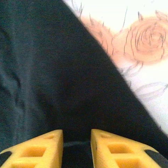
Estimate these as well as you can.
The distance between the lens and the black cloth near x=32, y=70 is ten centimetres.
The lateral offset of the black cloth near x=32, y=70 from the gripper fingertips is three centimetres left.
